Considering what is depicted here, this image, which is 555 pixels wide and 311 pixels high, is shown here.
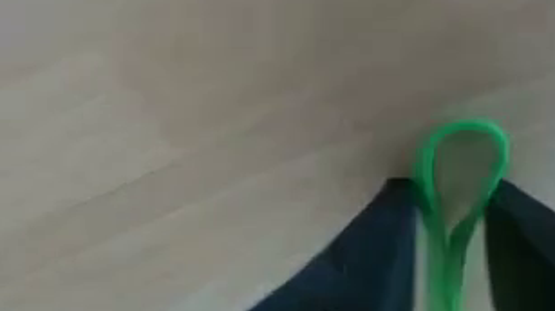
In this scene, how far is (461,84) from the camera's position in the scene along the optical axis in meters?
0.090

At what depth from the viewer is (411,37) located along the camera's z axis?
8.8 centimetres

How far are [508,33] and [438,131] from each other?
2.0 cm

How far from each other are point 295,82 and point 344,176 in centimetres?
1.9

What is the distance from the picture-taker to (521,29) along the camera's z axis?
84 mm

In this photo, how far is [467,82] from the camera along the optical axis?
0.090 meters

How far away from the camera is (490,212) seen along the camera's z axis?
3.73 inches

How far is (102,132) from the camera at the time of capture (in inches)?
4.11

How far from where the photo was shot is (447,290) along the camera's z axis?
0.345 feet

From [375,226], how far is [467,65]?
3.0cm

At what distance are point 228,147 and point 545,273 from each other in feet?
0.180

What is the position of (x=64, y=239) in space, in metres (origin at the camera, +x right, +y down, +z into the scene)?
(-0.038, 0.015, 0.116)

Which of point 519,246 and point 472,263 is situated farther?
point 472,263

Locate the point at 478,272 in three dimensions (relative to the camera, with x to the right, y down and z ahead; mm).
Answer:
(37, 21, 104)

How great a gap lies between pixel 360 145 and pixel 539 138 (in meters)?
0.030

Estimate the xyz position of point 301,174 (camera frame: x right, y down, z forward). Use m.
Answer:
(0.004, 0.003, 0.103)

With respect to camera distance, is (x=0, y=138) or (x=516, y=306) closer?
(x=516, y=306)

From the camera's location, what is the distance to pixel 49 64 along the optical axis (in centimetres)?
10.0

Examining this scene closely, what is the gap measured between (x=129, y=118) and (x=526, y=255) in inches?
2.62

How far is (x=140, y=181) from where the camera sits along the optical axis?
0.108 m
